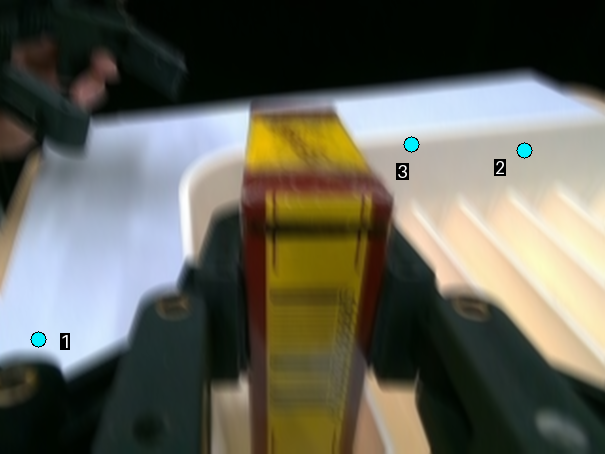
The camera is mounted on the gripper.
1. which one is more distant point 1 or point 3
Point 1
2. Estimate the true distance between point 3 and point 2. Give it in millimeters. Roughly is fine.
~52 mm
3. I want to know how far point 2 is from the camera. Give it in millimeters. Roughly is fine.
~179 mm
